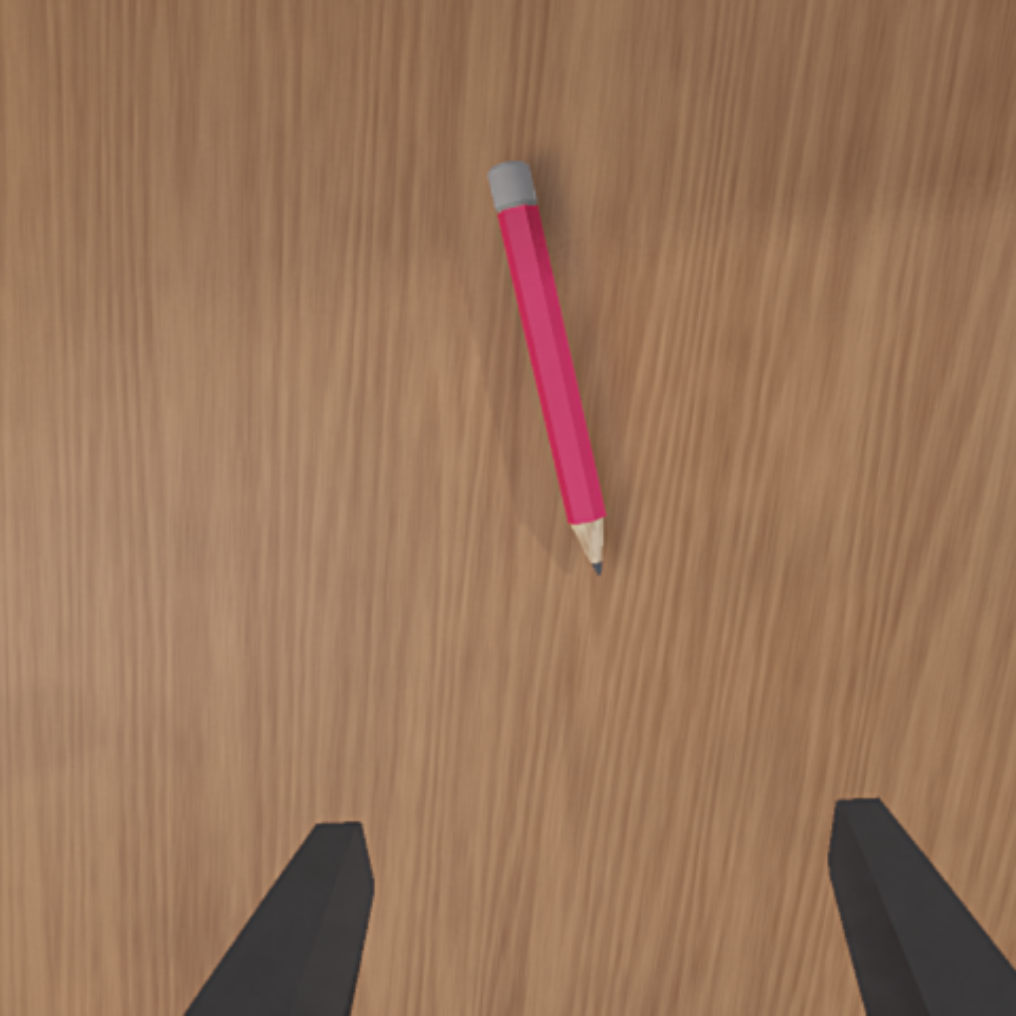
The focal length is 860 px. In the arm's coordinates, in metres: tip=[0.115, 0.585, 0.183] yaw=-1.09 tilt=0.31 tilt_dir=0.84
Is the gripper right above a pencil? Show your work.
Pencil: pixel (549, 352)
Spot straight below the gripper: (638, 621)
Gap right in the picture ≈ -0.019 m
Gap up in the picture ≈ 0.067 m
Picture right, in the arm's axes = (cos(yaw), sin(yaw)) = (cos(-1.09), sin(-1.09)) = (0.462, -0.887)
Picture up, in the arm's axes = (-sin(yaw), cos(yaw)) = (0.887, 0.462)
Move = gap right × picture right + gap up × picture up = -0.019 × (0.462, -0.887) + 0.067 × (0.887, 0.462) = (0.051, 0.048) m
New position = tip + move = (0.115, 0.585) + (0.051, 0.048) = (0.166, 0.633) m
Length of the move = √(0.051² + 0.048²) = 0.070 m
Lined up (within 0.02 m)? 0.070 ≥ 0.02, so no
